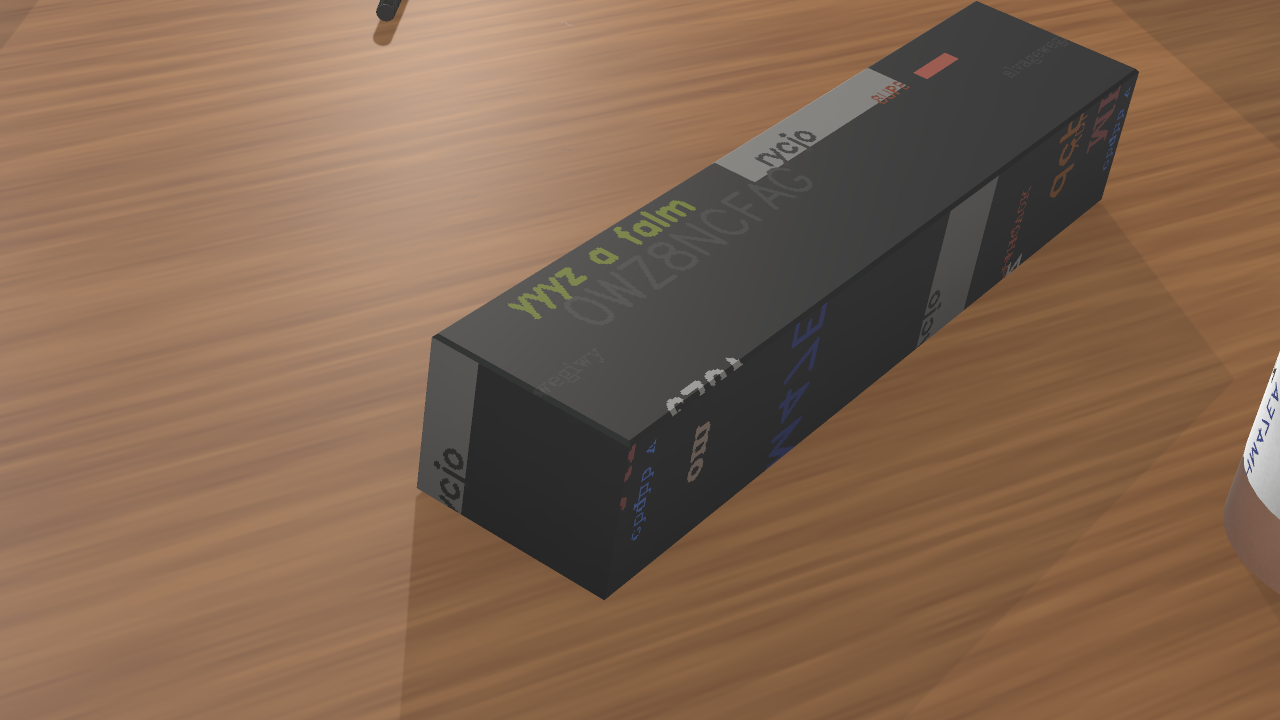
the box at <762, 294> → the spot at pixel <835, 354> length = 3 cm
depth separation the spot at pixel <742, 193> to the spot at pixel <944, 8> = 17 cm
the spot at pixel <698, 471> camera depth = 43 cm
